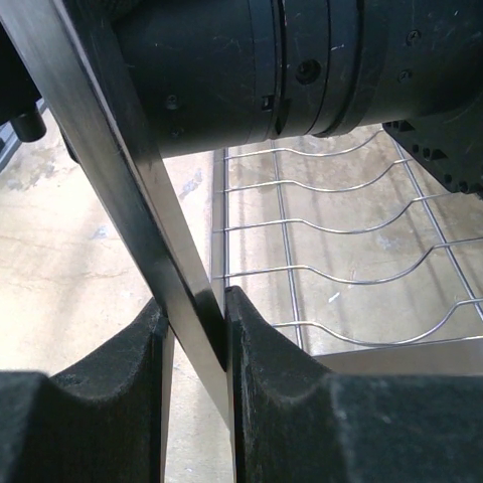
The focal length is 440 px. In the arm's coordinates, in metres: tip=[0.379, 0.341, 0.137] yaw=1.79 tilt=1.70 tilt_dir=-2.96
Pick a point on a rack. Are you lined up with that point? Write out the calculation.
Rack: pixel (111, 171)
Spot straight below the gripper: (266, 437)
Offset right in the picture ≈ 0.005 m, ignoring height (the point only appears left of the landing spot because of the viewpoint)
Offset up in the picture ≈ -0.029 m, ignoring height (the point only appears above the landing spot because of the viewpoint)
Picture right, in the arm's axes = (cos(yaw), sin(yaw)) = (cos(1.79), sin(1.79)) = (-0.217, 0.976)
Picture up, in the arm's axes = (-sin(yaw), cos(yaw)) = (-0.976, -0.217)
Move = offset right * picture right + offset up * picture up = 0.005 * (-0.217, 0.976) + (-0.029) * (-0.976, -0.217) = (0.027, 0.011) m
New position = tip + move = (0.379, 0.341) + (0.027, 0.011) = (0.406, 0.352) m
Distance to move = sqrt(0.027^2 + 0.011^2) = 0.029 m
Lined up (within 0.02 m)? 0.029 >= 0.02, so no
